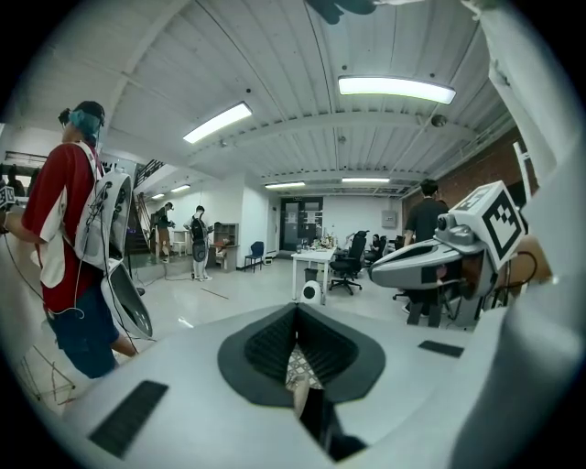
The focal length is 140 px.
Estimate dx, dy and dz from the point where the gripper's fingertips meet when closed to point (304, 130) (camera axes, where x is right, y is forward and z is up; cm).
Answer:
(17.8, 168.5, 165.4)

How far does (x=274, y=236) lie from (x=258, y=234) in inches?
37.88

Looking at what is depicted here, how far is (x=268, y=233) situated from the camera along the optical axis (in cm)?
487.8

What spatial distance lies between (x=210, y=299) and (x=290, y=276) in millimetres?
1943

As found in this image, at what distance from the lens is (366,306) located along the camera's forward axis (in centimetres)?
189.2

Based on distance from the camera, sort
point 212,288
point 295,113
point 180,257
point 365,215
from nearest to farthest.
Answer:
point 295,113, point 212,288, point 180,257, point 365,215

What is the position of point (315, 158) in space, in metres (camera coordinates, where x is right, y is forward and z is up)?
(0.543, 2.952, 1.817)

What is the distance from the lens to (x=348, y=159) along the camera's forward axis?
113.52 inches

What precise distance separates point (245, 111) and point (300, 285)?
2.991 metres

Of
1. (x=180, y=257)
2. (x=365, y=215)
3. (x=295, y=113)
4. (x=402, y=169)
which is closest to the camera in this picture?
(x=295, y=113)

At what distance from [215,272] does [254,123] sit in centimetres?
340.7

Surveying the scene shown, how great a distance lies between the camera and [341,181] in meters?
4.081

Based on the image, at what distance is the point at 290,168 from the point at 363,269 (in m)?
3.703

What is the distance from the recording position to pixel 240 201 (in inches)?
142.40

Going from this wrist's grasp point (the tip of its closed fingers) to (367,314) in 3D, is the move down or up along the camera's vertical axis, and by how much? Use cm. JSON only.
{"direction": "down", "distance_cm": 108.5}

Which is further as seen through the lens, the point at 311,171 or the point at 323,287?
the point at 311,171

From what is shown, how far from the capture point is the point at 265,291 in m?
2.435

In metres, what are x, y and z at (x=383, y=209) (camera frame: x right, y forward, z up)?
(3.224, 4.325, 0.929)

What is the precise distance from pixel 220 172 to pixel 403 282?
4.679 m

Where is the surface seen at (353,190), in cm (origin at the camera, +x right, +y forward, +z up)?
(215.1, 444.2, 158.7)

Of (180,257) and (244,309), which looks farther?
(180,257)

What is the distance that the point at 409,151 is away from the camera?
2082 mm

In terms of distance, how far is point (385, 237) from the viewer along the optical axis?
3.802m

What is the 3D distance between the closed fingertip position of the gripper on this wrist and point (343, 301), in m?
2.411

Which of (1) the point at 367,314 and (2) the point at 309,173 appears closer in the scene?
(1) the point at 367,314

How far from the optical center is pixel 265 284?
9.105 feet

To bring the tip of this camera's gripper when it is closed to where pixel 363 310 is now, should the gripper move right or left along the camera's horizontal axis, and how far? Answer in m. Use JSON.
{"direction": "right", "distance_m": 1.082}
